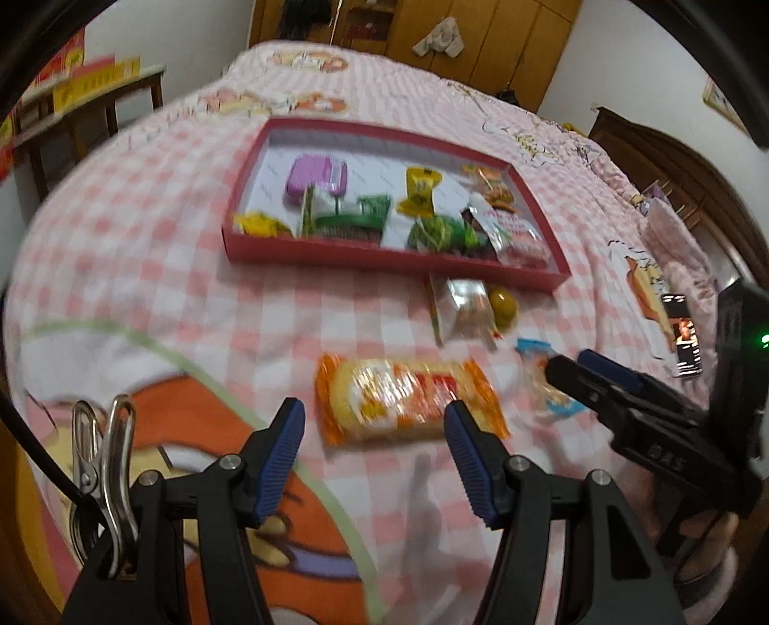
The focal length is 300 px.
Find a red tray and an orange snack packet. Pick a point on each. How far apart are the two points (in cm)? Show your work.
Red tray: pixel (241, 248), depth ≈ 16.6 cm
Orange snack packet: pixel (369, 398), depth ≈ 13.8 cm
Difference across the image ≈ 11.5 cm
Depth difference = 16.6 - 13.8 = 2.8 cm
Distance = √(difference across the image² + depth difference²) = √(11.5² + 2.8²) = 11.8 cm
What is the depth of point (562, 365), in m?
0.142
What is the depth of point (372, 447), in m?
0.143
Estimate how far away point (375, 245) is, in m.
0.190
